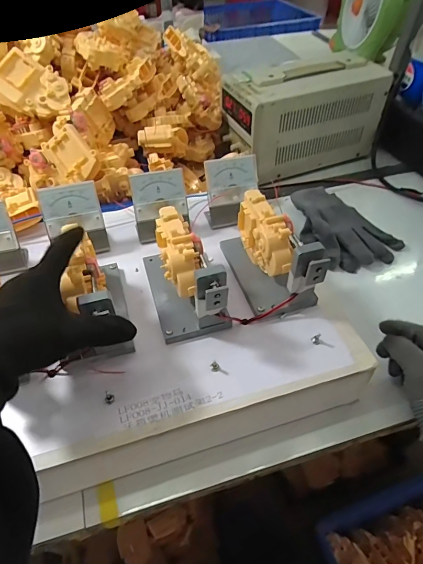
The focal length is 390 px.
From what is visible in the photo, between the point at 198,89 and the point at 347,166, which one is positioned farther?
the point at 347,166

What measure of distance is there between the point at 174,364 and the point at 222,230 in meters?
0.206

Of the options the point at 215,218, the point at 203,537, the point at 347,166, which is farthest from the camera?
the point at 203,537

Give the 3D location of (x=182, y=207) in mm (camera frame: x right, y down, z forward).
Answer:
(-35, -90, 466)

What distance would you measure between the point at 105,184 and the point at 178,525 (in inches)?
32.37

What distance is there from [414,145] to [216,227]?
0.437 m

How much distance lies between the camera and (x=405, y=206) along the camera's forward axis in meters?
0.672

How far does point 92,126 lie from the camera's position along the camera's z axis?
0.555 meters

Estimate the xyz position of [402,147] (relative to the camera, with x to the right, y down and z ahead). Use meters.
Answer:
(0.357, -0.251, 0.720)

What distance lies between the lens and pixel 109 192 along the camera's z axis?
0.542 metres

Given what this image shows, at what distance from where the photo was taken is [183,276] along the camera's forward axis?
0.354 metres

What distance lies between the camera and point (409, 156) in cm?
70.7

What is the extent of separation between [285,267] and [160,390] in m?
0.164

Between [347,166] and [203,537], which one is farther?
[203,537]

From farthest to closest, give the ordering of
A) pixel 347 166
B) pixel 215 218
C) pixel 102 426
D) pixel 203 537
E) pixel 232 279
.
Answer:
pixel 203 537
pixel 347 166
pixel 215 218
pixel 232 279
pixel 102 426

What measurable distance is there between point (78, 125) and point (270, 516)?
2.342 feet

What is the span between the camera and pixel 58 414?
33.3 centimetres

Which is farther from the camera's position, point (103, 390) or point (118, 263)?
point (118, 263)

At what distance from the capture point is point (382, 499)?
886mm

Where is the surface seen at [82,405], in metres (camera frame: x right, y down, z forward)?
(-0.112, 0.108, 0.335)

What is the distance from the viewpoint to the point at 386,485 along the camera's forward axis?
90.2 cm

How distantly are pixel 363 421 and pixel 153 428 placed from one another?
227 millimetres

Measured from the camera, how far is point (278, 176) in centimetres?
69.1
